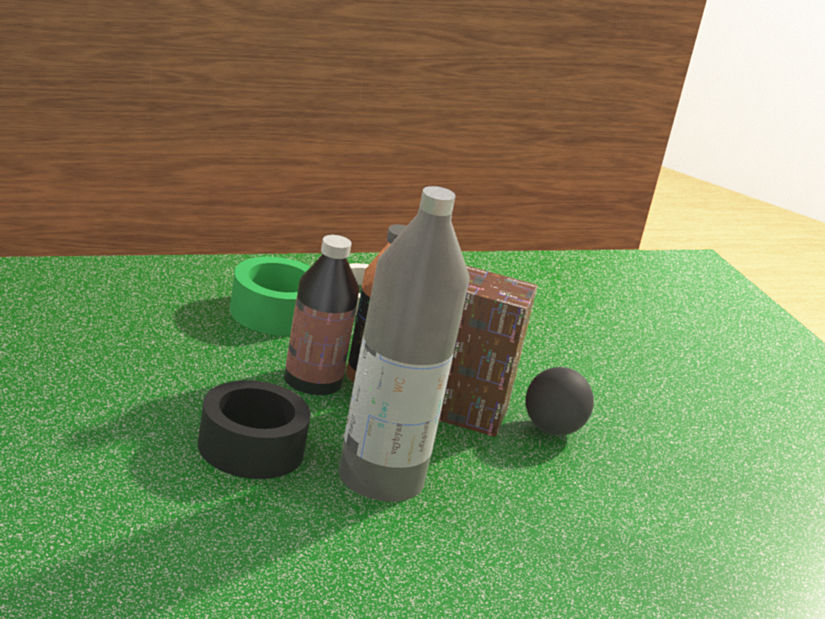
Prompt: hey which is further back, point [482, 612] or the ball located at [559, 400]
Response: I think the ball located at [559, 400].

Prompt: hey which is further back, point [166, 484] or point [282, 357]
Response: I think point [282, 357].

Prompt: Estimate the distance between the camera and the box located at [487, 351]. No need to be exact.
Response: It's 1.6 m away.

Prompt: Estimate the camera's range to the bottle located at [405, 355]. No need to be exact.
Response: Roughly 1.4 m.

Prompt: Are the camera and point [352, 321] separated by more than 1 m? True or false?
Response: True

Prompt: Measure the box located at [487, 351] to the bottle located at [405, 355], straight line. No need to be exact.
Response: Just about 0.2 m.

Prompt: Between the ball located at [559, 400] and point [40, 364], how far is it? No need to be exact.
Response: That's roughly 0.5 m.

